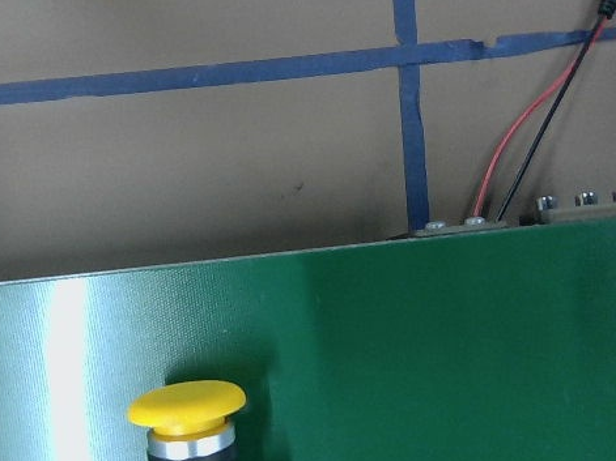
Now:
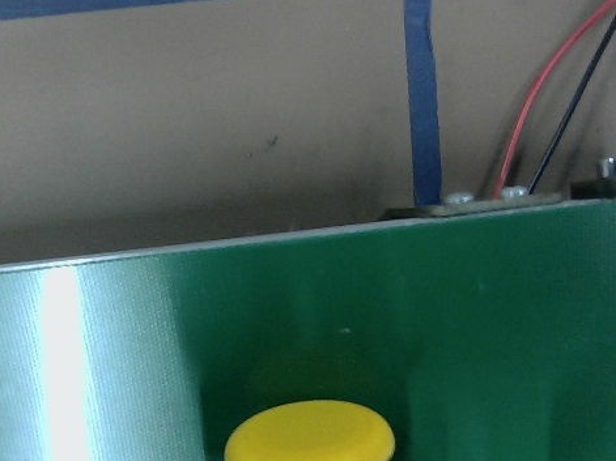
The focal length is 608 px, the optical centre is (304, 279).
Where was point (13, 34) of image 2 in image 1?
[106, 106]
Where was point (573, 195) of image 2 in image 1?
[520, 223]
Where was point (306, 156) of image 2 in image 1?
[325, 197]
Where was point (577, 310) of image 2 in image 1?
[520, 304]
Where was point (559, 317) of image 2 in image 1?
[507, 309]
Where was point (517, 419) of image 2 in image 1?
[479, 384]
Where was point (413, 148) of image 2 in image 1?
[407, 192]
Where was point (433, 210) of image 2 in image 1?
[417, 233]
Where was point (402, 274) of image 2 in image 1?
[394, 278]
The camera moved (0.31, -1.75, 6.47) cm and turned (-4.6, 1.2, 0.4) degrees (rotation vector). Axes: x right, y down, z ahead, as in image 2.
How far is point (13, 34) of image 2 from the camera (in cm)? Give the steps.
In image 1: (106, 106)
Lens distortion: small
Without the rotation = (106, 106) rotated by (4.6, -1.2, -0.4) degrees = (85, 52)
Parallax in x = 85 − 13 = 72 px
Pixels from centre = 85 − 304 = -219 px
Depth = (focal length × move right − pixels from centre × move ahead) ÷ parallax = (608 × 0.31 − (-219) × 6.47) ÷ 72 = (188.48 − (-1416.93)) ÷ 72 = 1605.41 ÷ 72 = 22.3 cm
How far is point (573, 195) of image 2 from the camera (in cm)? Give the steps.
In image 1: (520, 223)
Lens distortion: small
Without the rotation = (520, 223) rotated by (4.6, -1.2, -0.4) degrees = (507, 172)
Parallax in x = 507 − 573 = -66 px
Pixels from centre = 507 − 304 = 203 px
Depth = (focal length × move right − pixels from centre × move ahead) ÷ parallax = (608 × 0.31 − 203 × 6.47) ÷ (-66) = (188.48 − 1313.41) ÷ (-66) = -1124.93 ÷ (-66) = 17.0 cm
